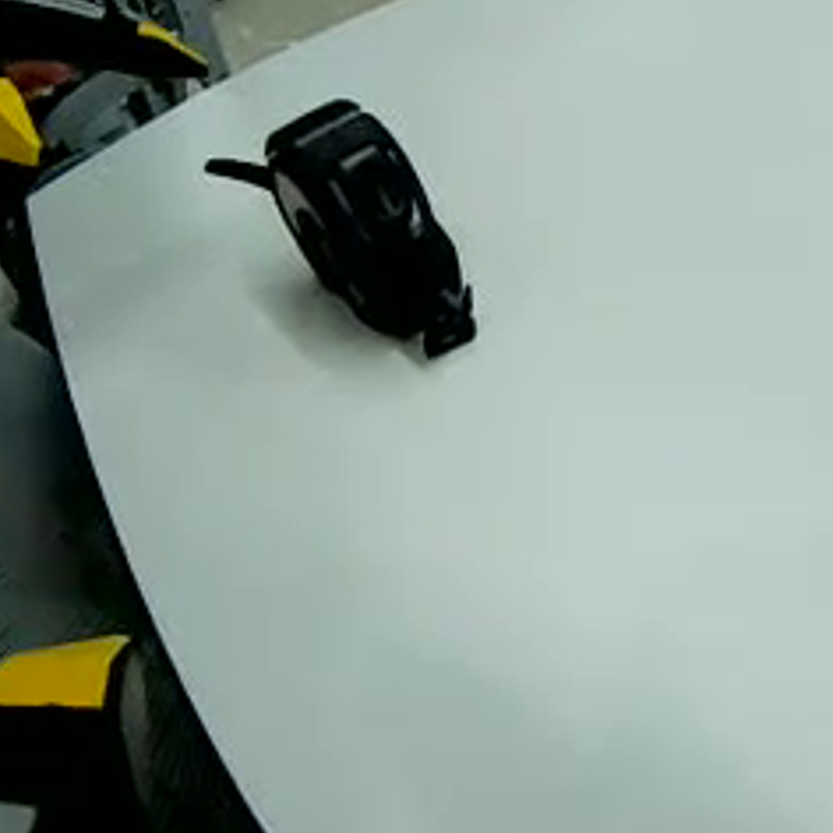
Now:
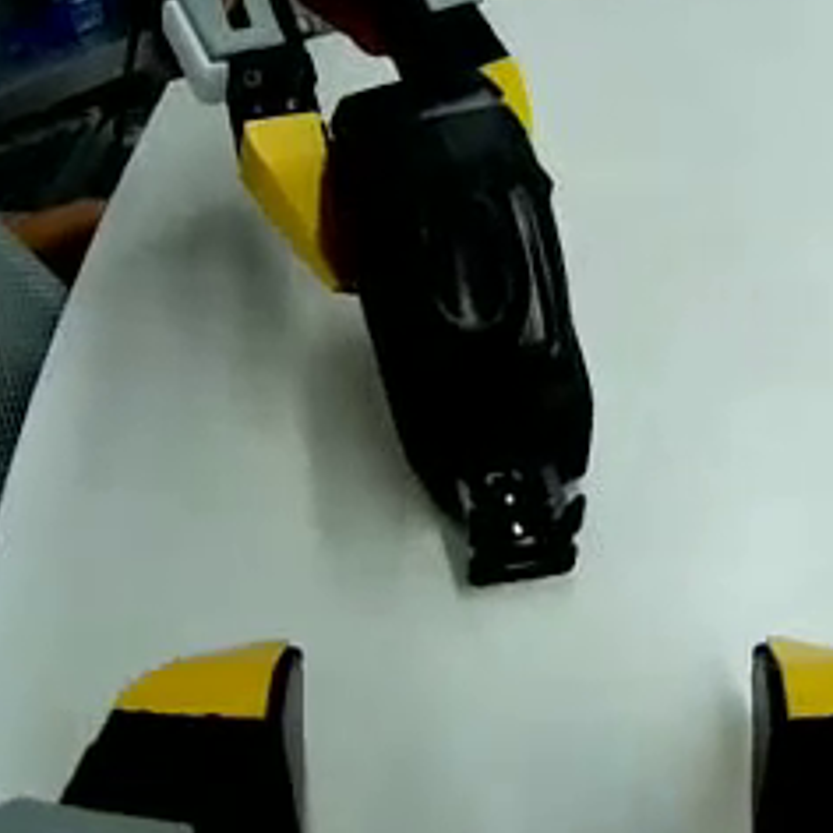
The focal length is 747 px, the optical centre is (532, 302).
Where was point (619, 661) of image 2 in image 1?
[520, 367]
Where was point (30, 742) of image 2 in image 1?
[203, 573]
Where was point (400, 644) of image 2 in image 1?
[403, 406]
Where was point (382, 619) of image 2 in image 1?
[388, 400]
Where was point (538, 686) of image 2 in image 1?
[484, 392]
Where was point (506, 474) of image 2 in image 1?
[425, 297]
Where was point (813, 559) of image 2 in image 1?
[600, 293]
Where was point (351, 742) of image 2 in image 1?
[401, 458]
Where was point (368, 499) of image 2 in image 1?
[348, 356]
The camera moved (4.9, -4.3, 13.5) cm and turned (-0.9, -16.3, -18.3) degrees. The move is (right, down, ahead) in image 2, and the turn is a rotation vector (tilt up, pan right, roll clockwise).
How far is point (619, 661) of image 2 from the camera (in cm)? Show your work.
Match in image 1: (520, 367)
Lens distortion: too large to triangulate
Estimated depth ≈ 13.9 cm
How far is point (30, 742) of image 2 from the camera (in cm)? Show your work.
Match in image 1: (203, 573)
Lens distortion: too large to triangulate
Estimated depth ≈ 12.3 cm
